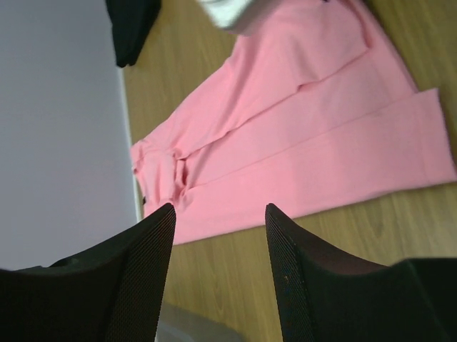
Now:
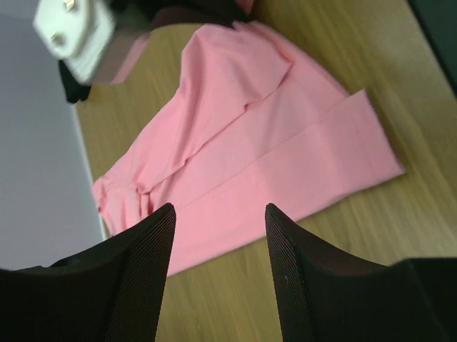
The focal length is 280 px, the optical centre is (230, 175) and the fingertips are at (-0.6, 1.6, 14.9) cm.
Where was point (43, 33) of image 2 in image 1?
out of view
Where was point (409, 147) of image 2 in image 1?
out of view
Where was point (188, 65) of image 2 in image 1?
[245, 35]
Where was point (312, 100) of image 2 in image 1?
[374, 89]
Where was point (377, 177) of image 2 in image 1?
[428, 180]
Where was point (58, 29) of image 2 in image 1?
out of view
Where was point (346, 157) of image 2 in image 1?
[398, 153]
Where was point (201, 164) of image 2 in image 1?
[242, 139]
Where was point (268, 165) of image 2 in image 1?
[313, 149]
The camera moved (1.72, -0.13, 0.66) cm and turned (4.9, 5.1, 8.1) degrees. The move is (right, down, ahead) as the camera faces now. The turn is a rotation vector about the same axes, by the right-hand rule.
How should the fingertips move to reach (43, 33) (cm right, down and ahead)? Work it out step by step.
Same point in image 1: out of view, so can't triangulate
Estimated depth: about 13.8 cm
Right of the camera = (x - centre x) * depth / focal length = (43 - 230) * 13.8 / 280 = -9.2 cm
Down from the camera = (y - centre y) * depth / focal length = (33 - 175) * 13.8 / 280 = -7.0 cm
From the fingertips = (right, down, depth) - fingertips = (-9.2, -7.0, 13.8) - (-0.6, 1.6, 14.9) = (-8.6, -8.6, -1.1) cm
Would the fingertips close on that exact spot? no
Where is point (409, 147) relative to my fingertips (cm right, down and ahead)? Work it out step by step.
Same point in image 1: out of view, so can't triangulate
Estimated depth: about 19.7 cm
Right of the camera = (x - centre x) * depth / focal length = (409 - 230) * 19.7 / 280 = 12.6 cm
Down from the camera = (y - centre y) * depth / focal length = (147 - 175) * 19.7 / 280 = -2.0 cm
From the fingertips = (right, down, depth) - fingertips = (12.6, -2.0, 19.7) - (-0.6, 1.6, 14.9) = (13.2, -3.6, 4.8) cm
Would the fingertips close on that exact spot? no
